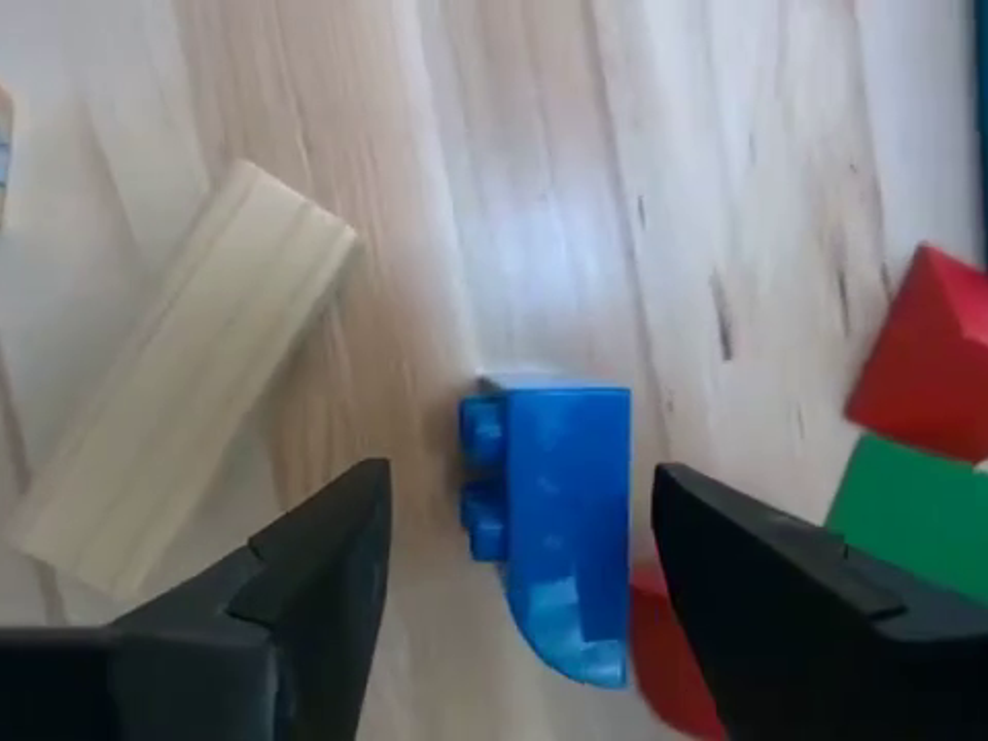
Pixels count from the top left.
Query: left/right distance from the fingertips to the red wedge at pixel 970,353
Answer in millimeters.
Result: Probably 82 mm right.
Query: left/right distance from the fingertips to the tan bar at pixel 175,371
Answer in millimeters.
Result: Probably 59 mm left.
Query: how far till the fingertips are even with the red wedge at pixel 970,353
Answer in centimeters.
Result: 1.8 cm more.
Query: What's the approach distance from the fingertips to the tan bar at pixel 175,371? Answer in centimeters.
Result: Close to 0.9 cm.
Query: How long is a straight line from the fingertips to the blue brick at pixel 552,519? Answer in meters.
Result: approx 0.013 m
